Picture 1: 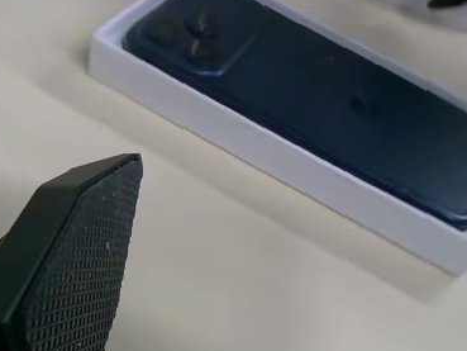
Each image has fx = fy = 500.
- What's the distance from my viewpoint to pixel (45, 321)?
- 6.4 centimetres
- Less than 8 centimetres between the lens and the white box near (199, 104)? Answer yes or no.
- No
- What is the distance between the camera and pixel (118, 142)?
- 18.2 centimetres
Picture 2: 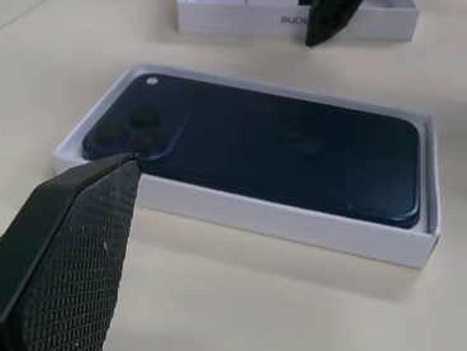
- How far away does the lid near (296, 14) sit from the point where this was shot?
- 33.7 centimetres
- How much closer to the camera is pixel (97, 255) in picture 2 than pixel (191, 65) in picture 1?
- 11.1 centimetres
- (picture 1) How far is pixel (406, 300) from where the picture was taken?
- 17.8 centimetres
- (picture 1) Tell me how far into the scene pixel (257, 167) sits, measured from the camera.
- 19.3 centimetres
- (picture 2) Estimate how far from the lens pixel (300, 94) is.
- 26.9 centimetres
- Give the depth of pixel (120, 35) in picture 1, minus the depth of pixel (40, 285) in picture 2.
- 13.9 centimetres
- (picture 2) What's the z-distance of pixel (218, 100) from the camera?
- 25.9 centimetres
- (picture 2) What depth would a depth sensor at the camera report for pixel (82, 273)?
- 7.6 centimetres
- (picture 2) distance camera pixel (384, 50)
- 34.2 centimetres
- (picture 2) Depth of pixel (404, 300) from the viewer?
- 19.7 centimetres
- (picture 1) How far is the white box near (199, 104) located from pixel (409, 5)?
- 20.5 centimetres
